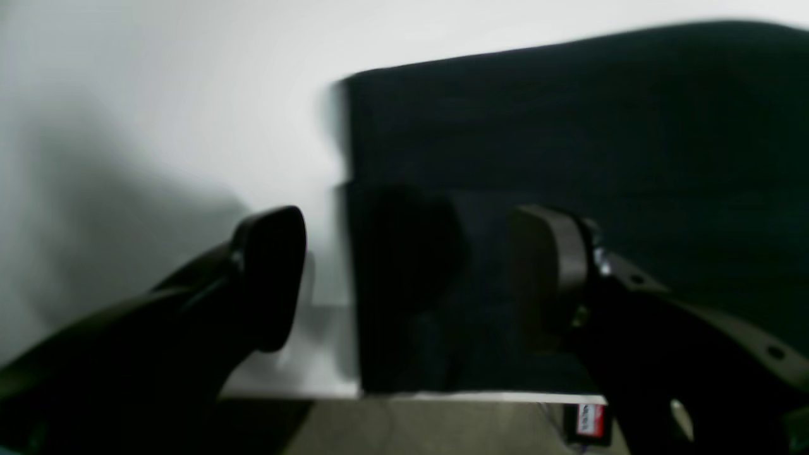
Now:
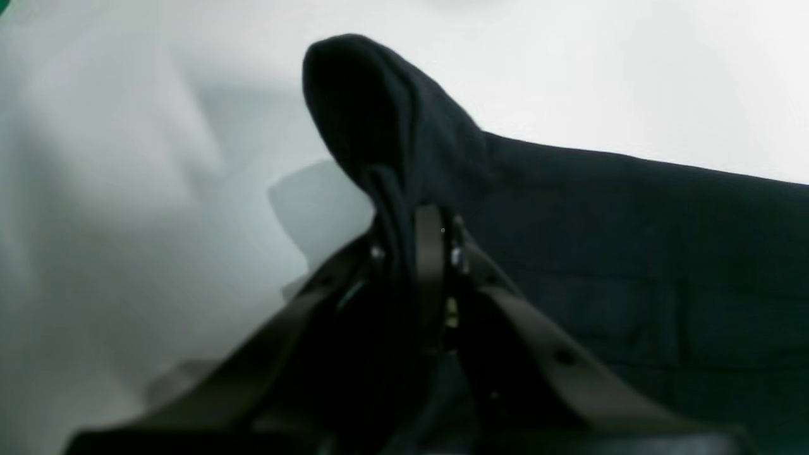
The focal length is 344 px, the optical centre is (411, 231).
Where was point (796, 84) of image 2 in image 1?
out of view
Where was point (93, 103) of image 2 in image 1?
out of view
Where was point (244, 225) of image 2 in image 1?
out of view
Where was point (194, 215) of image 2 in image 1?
out of view
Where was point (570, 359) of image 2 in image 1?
on the gripper
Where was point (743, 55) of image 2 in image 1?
out of view
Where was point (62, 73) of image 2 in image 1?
out of view
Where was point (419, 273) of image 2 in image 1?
moved
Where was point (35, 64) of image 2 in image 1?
out of view
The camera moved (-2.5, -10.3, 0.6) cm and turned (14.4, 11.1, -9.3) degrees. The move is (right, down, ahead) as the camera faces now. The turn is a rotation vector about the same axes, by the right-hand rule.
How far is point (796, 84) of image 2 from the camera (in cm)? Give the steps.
Same point in image 1: out of view, so can't triangulate
Estimated depth ≈ 21.9 cm
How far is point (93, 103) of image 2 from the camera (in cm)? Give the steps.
Same point in image 1: out of view, so can't triangulate
Estimated depth ≈ 19.9 cm
